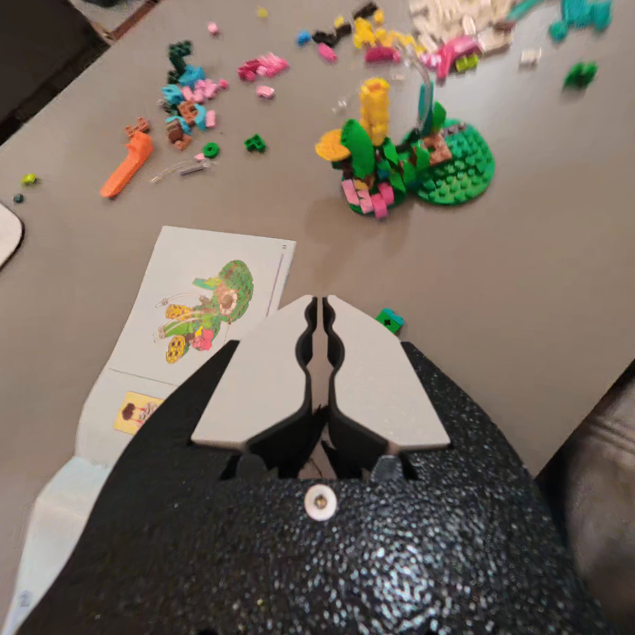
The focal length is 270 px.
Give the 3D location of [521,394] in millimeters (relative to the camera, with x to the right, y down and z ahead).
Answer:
(125, 47, 164)

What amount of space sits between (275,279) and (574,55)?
298mm

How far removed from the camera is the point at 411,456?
0.062m

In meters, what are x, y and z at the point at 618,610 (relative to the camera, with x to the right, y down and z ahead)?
(0.173, 0.169, 0.153)

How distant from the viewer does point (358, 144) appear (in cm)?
16.9

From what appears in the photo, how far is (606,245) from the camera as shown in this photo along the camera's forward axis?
17.6cm

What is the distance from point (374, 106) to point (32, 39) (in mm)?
488

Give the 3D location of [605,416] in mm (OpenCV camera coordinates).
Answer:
(214, 74, 199)

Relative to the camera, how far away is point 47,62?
353 mm

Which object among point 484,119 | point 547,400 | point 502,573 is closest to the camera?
point 502,573

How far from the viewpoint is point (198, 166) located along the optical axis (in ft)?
0.812

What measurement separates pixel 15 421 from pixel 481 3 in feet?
1.712

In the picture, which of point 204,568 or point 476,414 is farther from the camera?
point 476,414

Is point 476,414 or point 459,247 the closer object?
point 476,414

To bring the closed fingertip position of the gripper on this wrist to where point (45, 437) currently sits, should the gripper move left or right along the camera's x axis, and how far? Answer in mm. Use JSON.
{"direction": "left", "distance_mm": 212}

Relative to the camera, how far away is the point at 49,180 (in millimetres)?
282

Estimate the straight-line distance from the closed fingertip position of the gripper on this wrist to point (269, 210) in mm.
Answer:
124

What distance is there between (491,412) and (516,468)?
125mm

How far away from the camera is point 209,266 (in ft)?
0.731

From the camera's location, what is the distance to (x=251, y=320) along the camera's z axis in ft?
0.672

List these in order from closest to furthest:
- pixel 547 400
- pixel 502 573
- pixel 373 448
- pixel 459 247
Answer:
pixel 502 573 → pixel 373 448 → pixel 547 400 → pixel 459 247

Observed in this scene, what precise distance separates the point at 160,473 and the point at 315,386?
5.22 inches

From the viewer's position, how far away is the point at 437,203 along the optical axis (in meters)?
0.201

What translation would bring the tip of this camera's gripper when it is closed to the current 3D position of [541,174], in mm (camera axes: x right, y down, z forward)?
(163, -95, 51)

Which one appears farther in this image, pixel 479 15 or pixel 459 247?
pixel 479 15

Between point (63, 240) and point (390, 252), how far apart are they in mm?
306

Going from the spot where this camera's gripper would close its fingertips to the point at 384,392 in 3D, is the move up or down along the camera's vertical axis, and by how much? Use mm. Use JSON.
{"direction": "down", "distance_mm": 31}
